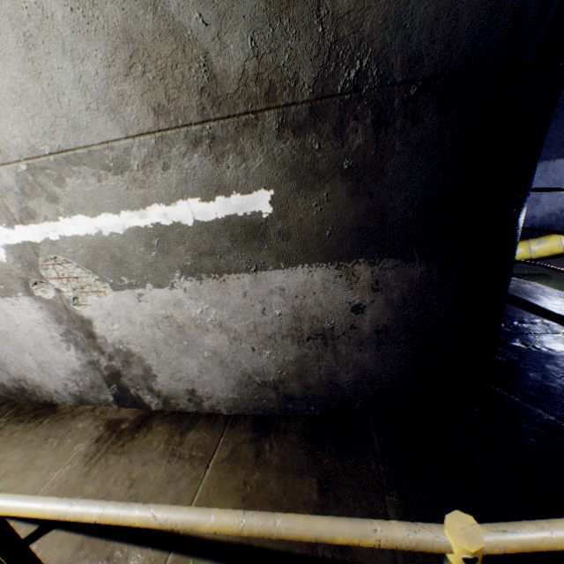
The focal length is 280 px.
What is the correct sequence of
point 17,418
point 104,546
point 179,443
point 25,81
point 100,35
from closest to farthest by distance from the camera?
1. point 100,35
2. point 25,81
3. point 104,546
4. point 179,443
5. point 17,418

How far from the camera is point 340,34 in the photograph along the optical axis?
122 cm

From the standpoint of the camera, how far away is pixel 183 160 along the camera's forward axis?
5.33ft

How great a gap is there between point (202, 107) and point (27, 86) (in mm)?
932

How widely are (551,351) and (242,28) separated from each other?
11.6 ft

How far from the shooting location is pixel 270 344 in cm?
216

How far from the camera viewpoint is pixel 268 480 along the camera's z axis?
76.5 inches

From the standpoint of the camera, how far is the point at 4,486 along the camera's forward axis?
2.20 m

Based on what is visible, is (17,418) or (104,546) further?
(17,418)

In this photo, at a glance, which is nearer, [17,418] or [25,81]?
[25,81]

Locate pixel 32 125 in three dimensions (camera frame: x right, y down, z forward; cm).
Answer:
(-144, -90, 162)

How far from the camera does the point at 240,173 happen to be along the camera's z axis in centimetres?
162

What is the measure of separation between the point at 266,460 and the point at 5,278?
2.61m

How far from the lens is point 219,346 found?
88.0 inches

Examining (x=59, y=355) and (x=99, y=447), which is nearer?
(x=99, y=447)

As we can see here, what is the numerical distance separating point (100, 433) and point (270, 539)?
184cm

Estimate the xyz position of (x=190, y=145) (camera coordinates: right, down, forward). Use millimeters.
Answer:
(-509, -759, 1572)

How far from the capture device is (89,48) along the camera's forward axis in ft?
4.34

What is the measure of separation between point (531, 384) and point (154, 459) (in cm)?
313

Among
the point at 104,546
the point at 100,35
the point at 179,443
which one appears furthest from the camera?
the point at 179,443

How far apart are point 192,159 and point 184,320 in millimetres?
1172

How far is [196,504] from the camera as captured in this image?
1872 mm

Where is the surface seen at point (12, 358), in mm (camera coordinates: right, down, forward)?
(-2720, 770, 2850)
